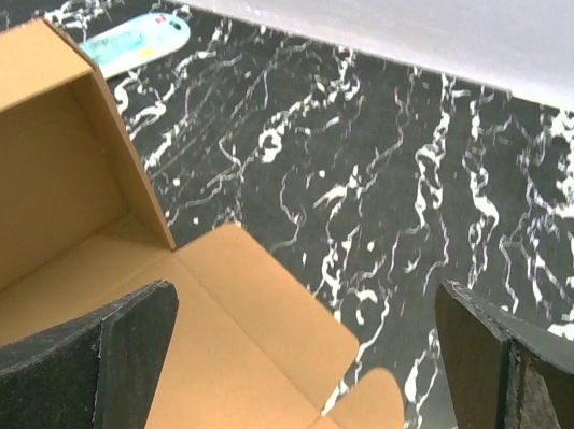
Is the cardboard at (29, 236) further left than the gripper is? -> Yes
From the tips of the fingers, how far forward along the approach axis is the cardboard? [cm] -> About 14.3 centimeters
